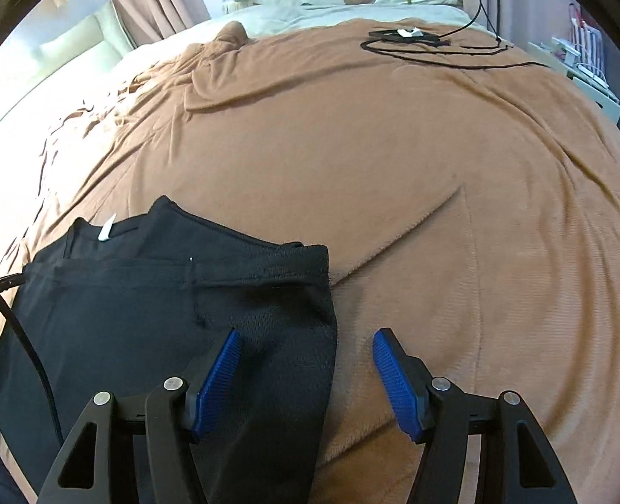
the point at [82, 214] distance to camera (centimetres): 28
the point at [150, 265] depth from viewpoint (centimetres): 17
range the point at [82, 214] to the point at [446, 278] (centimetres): 43
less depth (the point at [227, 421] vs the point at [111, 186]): point at [227, 421]
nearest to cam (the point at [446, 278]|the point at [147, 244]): point at [446, 278]
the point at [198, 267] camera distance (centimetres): 16
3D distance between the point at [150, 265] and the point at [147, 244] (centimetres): 2
